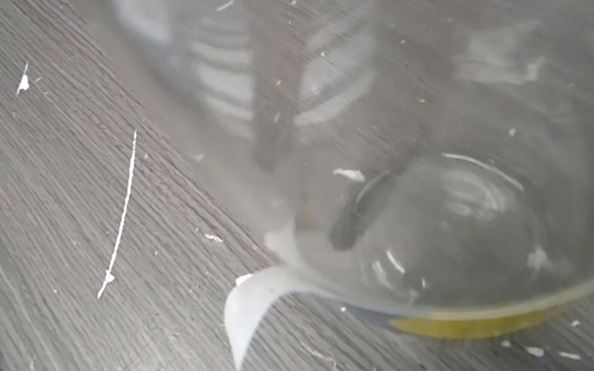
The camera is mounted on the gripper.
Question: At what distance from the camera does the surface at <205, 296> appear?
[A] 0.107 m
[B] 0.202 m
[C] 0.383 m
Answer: B

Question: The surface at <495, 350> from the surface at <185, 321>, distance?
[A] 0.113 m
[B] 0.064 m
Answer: A

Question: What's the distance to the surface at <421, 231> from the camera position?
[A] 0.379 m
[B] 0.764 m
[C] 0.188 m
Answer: C

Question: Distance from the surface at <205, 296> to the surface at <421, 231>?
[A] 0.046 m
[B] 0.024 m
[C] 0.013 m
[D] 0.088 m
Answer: D

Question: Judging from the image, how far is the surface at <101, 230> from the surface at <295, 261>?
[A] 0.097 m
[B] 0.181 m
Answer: A

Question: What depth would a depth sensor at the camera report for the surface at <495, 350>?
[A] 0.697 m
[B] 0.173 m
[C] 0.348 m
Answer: B

